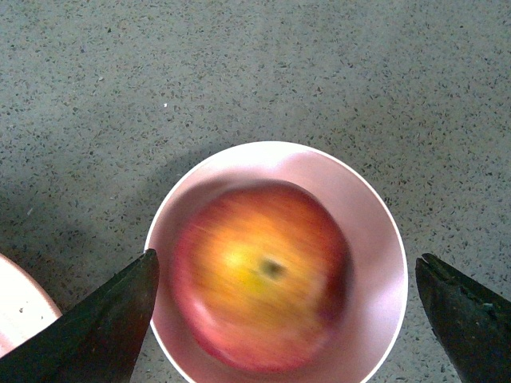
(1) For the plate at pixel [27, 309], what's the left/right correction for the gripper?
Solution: 4.4 inches left
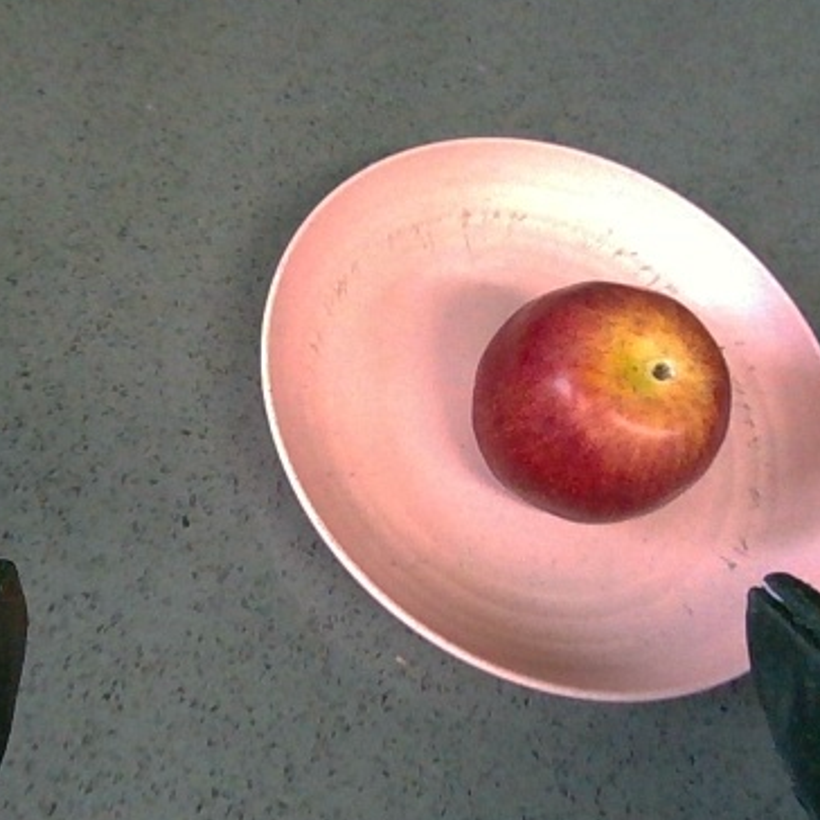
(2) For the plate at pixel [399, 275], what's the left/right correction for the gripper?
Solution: 1.3 inches right
